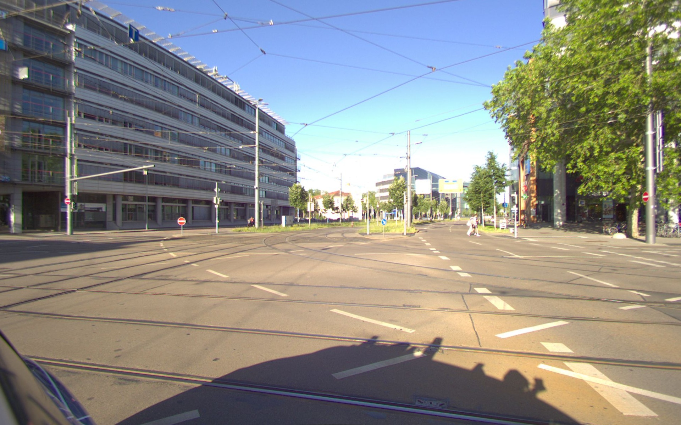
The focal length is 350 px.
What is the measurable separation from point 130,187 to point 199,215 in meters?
14.5

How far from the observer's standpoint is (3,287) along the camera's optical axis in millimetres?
8516

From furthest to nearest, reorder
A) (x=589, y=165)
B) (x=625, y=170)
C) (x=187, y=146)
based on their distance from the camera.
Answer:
(x=187, y=146)
(x=589, y=165)
(x=625, y=170)

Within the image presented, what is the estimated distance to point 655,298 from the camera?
7156mm

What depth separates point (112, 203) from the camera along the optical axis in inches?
1703

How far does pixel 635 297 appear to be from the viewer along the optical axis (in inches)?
291

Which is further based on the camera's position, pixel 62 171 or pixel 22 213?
pixel 62 171

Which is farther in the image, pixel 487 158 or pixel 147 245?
pixel 487 158

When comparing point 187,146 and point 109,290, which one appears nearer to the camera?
point 109,290

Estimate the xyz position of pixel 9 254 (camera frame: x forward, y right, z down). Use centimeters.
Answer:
(1719, -1581, 206)

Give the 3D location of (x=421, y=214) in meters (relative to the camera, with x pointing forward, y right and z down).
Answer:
(76.88, 18.72, 0.60)

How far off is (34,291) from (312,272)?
6793 millimetres

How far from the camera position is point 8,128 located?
34563 millimetres

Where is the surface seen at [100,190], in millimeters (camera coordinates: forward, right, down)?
(40694, -26952, -2303)

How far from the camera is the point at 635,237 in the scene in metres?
24.9

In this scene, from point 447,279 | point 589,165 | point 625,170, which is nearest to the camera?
point 447,279

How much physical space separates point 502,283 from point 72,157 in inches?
1582

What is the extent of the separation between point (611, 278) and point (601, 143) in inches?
734

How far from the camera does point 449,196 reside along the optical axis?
57.8m

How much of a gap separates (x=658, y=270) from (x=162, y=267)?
16.1 meters

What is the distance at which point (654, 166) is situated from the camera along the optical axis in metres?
21.0

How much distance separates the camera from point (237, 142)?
67.5 meters

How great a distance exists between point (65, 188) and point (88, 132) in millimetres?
6578
